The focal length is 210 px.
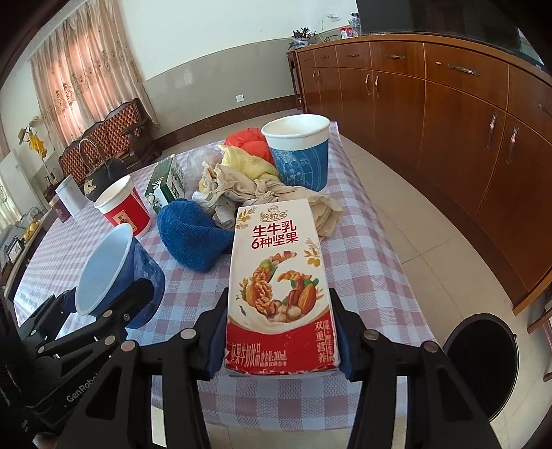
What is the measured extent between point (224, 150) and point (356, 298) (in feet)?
0.719

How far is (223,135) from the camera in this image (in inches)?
81.54

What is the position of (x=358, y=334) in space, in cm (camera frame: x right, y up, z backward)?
(3.3, -3.9, -7.5)

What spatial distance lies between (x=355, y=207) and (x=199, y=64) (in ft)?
8.554

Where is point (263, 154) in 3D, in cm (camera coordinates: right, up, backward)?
(-2.0, 11.2, -27.0)

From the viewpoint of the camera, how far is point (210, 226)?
213 millimetres

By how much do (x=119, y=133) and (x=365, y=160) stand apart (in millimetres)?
2611

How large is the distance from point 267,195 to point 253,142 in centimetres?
13.9

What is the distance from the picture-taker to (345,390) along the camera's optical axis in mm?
102

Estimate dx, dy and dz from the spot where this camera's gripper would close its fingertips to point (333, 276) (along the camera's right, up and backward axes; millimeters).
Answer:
(43, 6, -34)

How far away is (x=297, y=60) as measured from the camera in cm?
153.0

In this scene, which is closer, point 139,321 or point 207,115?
point 139,321

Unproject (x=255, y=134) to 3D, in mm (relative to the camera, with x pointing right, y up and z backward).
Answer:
(-36, 161, -300)

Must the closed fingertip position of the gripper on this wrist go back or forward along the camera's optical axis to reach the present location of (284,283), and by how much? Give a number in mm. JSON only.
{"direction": "back", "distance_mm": 28}

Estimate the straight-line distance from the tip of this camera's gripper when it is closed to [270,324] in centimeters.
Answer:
4.1

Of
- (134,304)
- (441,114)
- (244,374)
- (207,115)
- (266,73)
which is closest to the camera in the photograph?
(244,374)

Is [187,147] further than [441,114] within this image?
Yes

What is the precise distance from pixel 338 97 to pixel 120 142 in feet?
7.839

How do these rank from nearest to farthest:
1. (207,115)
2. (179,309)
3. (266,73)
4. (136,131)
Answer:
(179,309)
(136,131)
(266,73)
(207,115)

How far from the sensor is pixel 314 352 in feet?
0.250

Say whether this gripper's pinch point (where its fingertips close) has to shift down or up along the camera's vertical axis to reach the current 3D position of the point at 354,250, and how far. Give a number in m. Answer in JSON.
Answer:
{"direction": "up", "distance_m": 0.026}

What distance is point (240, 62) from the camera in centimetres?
177.6

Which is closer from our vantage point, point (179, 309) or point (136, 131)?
point (179, 309)

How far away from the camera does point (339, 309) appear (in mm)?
91

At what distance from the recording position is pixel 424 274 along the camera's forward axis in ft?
1.955

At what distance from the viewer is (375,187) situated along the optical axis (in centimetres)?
95.8
